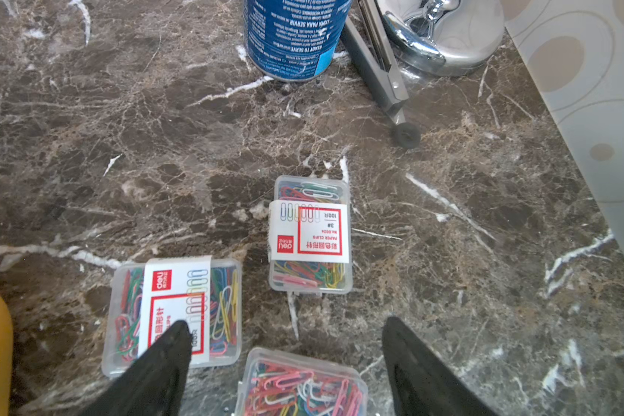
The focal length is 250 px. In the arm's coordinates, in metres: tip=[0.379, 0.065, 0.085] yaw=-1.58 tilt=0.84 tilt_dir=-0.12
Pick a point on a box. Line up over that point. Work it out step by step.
Box: pixel (301, 383)
Spot straight below the gripper: (275, 317)
Error right in the image ≈ 0.014 m
Error up in the image ≈ -0.030 m
Image right, in the arm's axes = (cos(yaw), sin(yaw)) = (cos(-1.58), sin(-1.58)) = (-0.009, -1.000)
Image up, in the arm's axes = (-sin(yaw), cos(yaw)) = (1.000, -0.009)
Move = error right * image right + error up * image up = 0.014 * (-0.009, -1.000) + (-0.030) * (1.000, -0.009) = (-0.030, -0.014) m
Target = tip + move = (0.379, 0.065) + (-0.030, -0.014) = (0.349, 0.051) m
Distance to move = sqrt((-0.030)^2 + (-0.014)^2) = 0.033 m
Already lined up (within 0.02 m)? 0.033 >= 0.02, so no
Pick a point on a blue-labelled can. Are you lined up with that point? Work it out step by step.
Blue-labelled can: pixel (297, 18)
Spot straight below the gripper: (275, 317)
Error right in the image ≈ 0.007 m
Error up in the image ≈ 0.174 m
Image right, in the arm's axes = (cos(yaw), sin(yaw)) = (cos(-1.58), sin(-1.58)) = (-0.009, -1.000)
Image up, in the arm's axes = (-sin(yaw), cos(yaw)) = (1.000, -0.009)
Move = error right * image right + error up * image up = 0.007 * (-0.009, -1.000) + 0.174 * (1.000, -0.009) = (0.174, -0.009) m
Target = tip + move = (0.379, 0.065) + (0.174, -0.009) = (0.553, 0.056) m
Distance to move = sqrt(0.174^2 + (-0.009)^2) = 0.174 m
Lined up (within 0.02 m)? 0.174 >= 0.02, so no
